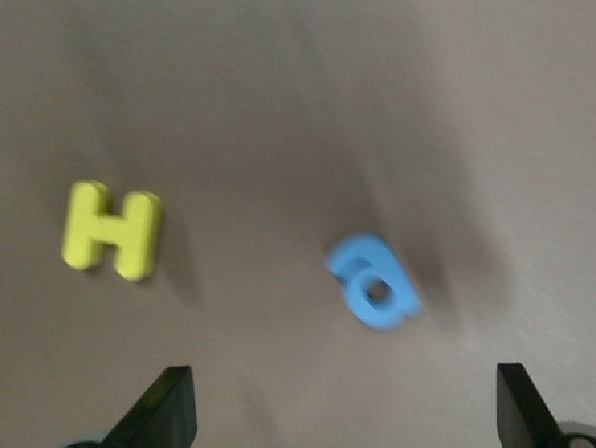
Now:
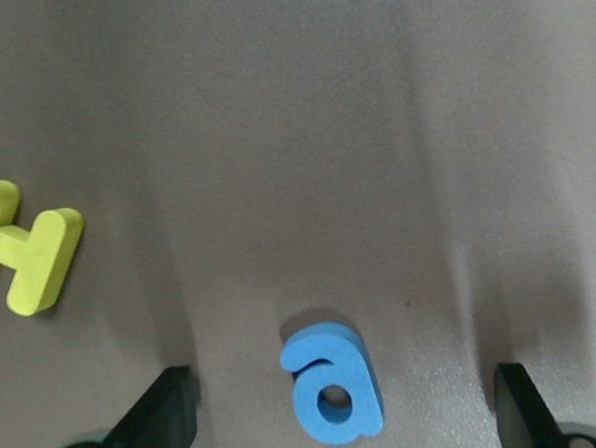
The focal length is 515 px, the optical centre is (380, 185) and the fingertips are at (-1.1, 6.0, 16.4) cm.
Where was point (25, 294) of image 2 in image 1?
[131, 263]
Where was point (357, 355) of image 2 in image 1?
[389, 254]
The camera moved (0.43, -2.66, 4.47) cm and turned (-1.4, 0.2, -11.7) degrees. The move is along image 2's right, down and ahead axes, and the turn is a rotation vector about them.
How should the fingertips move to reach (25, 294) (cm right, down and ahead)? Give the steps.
In image 1: (131, 263)
Lens distortion: small
Corrected for the turn = (131, 263) rotated by (1.4, -0.2, 11.7) degrees = (120, 198)
Shift in y = 198 - 294 = -96 px
Pixels from centre = 198 - 185 = 13 px
Depth = (focal length · move down - pixels from centre · move ahead) / shift = (515 · (-2.66) - 13 · 4.47) / (-96) = (-1369.9 - 58.11) / (-96) = -1428.01 / (-96) = 14.9 cm
Right of the camera = (x - centre x) · depth / focal length = (25 - 380) · 14.9 / 515 = -10.3 cm
Down from the camera = (y - centre y) · depth / focal length = (294 - 185) · 14.9 / 515 = 3.2 cm
From the fingertips = (right, down, depth) - fingertips = (-10.3, 3.2, 14.9) - (-1.1, 6.0, 16.4) = (-9.2, -2.8, -1.5) cm
Between the fingers? no
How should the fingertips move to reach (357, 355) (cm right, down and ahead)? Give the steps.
In image 1: (389, 254)
Lens distortion: small
Corrected for the turn = (389, 254) rotated by (1.4, -0.2, 11.7) degrees = (374, 242)
Shift in y = 242 - 355 = -113 px
Pixels from centre = 242 - 185 = 57 px
Depth = (focal length · move down - pixels from centre · move ahead) / shift = (515 · (-2.66) - 57 · 4.47) / (-113) = (-1369.9 - 254.79) / (-113) = -1624.69 / (-113) = 14.4 cm
Right of the camera = (x - centre x) · depth / focal length = (357 - 380) · 14.4 / 515 = -0.6 cm
Down from the camera = (y - centre y) · depth / focal length = (355 - 185) · 14.4 / 515 = 4.8 cm
From the fingertips = (right, down, depth) - fingertips = (-0.6, 4.8, 14.4) - (-1.1, 6.0, 16.4) = (0.5, -1.2, -2.0) cm
Between the fingers? maybe
